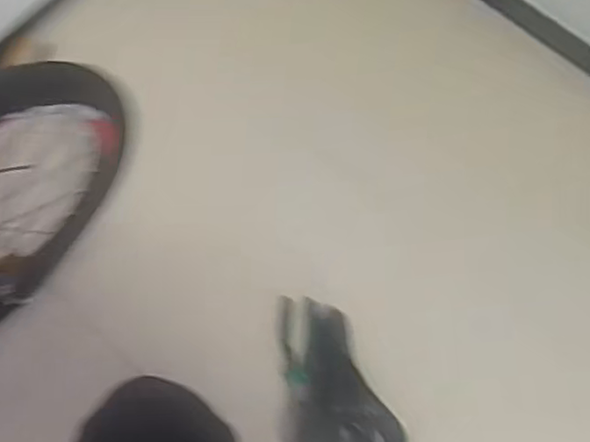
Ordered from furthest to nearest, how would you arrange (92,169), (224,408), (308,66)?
(308,66) → (224,408) → (92,169)

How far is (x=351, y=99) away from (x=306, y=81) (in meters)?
0.075

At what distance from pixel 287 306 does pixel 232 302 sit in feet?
0.258

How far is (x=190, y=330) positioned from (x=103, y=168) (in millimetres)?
267

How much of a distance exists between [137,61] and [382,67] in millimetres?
371

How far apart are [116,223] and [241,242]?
0.606 feet

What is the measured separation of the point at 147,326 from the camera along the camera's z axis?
36.74 inches

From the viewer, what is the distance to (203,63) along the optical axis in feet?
3.214

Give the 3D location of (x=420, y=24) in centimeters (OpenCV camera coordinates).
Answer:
(18.7, -30.5, 108.9)

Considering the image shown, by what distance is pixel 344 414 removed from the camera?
2.828 ft

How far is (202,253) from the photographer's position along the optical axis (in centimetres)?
95.0

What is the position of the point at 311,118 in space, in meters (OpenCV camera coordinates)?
(0.020, -0.150, 0.998)

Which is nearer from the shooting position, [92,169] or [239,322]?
[92,169]

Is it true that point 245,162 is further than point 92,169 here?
Yes

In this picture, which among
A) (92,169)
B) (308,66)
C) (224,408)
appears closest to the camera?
(92,169)

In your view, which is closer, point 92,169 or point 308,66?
point 92,169

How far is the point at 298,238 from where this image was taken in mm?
969

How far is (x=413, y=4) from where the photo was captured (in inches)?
43.07

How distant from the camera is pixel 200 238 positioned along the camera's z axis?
950mm

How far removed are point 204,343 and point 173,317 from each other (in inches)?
2.30

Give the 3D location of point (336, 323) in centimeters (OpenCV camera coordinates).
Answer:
(5.3, 13.8, 90.8)

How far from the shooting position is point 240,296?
94.8 centimetres

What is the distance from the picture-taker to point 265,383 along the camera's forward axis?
2.999 ft
